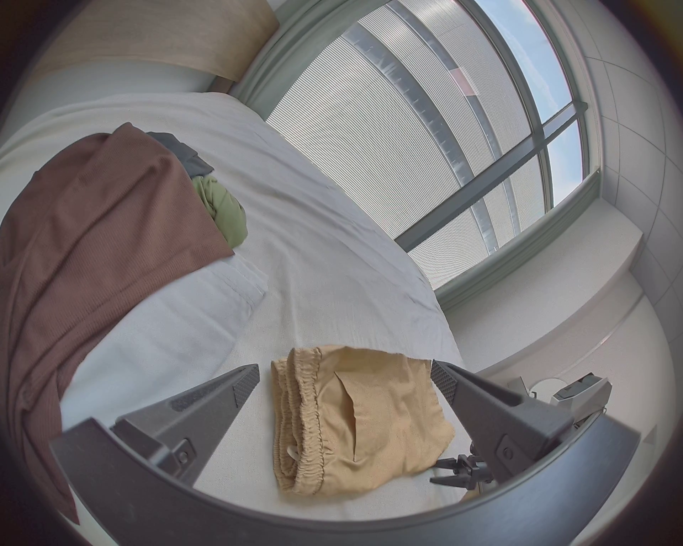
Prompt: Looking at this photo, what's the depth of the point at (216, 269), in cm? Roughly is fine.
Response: ~18 cm

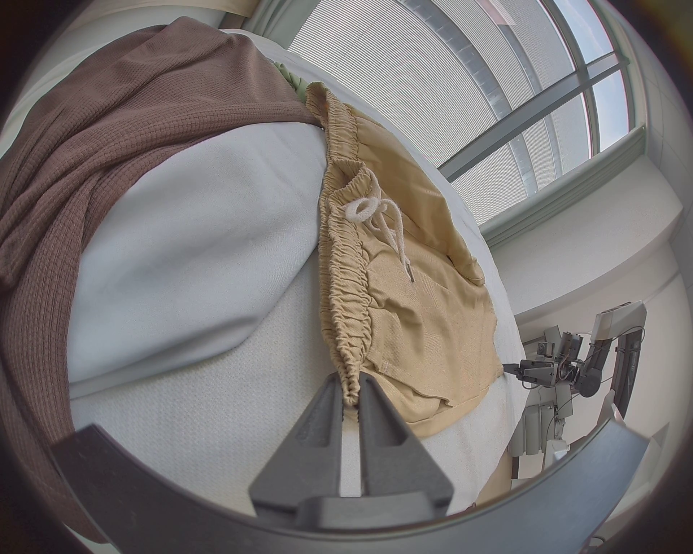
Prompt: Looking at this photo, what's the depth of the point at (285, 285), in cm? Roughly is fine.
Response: ~11 cm

